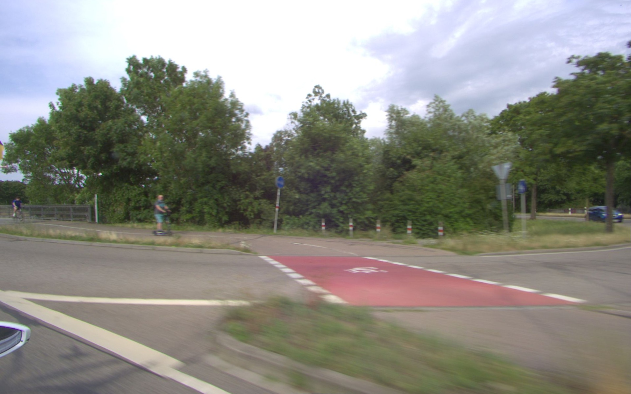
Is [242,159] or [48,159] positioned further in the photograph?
[48,159]

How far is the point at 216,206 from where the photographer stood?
17.4 m

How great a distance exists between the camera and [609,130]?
14316 mm

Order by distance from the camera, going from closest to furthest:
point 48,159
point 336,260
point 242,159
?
point 336,260
point 242,159
point 48,159

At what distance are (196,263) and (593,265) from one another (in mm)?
10643

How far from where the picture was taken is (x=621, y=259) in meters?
9.72

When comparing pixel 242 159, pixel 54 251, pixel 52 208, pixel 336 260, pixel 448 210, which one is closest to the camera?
pixel 336 260

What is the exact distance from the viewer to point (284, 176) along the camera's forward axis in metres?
19.9

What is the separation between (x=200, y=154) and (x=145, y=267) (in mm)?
8863

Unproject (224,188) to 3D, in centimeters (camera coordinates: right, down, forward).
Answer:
(-497, -78, 1762)

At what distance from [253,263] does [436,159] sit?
14.3 metres

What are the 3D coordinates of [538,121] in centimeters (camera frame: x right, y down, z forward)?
(1310, -463, 1903)

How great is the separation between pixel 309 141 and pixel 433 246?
751cm

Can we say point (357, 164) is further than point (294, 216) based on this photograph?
No

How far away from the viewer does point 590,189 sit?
27011 millimetres

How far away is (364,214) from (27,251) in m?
16.2

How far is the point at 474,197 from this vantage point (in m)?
19.1

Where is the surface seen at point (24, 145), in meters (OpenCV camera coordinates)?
(-18.08, -3.40, 20.00)

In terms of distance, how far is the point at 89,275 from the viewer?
273 inches

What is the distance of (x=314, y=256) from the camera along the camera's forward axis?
10.4 meters

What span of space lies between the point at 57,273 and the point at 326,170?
12.5 m

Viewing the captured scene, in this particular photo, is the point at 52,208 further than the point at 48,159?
Yes

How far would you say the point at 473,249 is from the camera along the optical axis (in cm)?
1162
